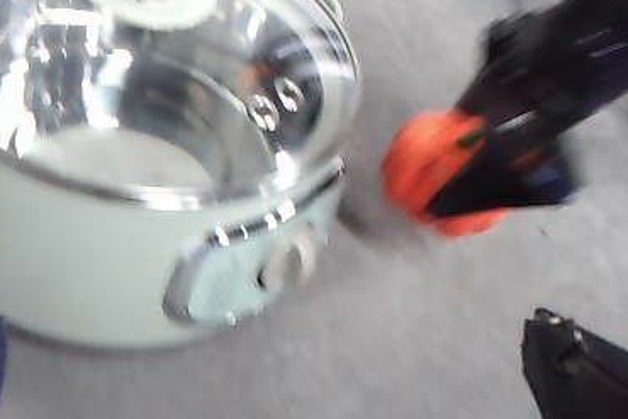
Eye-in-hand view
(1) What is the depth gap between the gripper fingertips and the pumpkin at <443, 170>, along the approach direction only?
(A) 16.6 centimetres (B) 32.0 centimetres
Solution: B
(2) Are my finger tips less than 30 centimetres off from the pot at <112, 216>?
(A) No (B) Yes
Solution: B
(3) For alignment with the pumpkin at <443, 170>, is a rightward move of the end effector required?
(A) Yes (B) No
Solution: A
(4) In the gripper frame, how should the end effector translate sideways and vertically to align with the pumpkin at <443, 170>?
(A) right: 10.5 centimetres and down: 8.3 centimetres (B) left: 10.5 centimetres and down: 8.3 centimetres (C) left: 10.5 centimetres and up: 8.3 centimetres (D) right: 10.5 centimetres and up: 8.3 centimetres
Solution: A
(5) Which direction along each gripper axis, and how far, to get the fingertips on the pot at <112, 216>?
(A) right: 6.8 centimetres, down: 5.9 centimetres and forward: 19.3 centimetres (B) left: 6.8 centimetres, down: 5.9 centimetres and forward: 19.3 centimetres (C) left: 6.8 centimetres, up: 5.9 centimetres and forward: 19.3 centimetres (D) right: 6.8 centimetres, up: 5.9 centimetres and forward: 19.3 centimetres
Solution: B
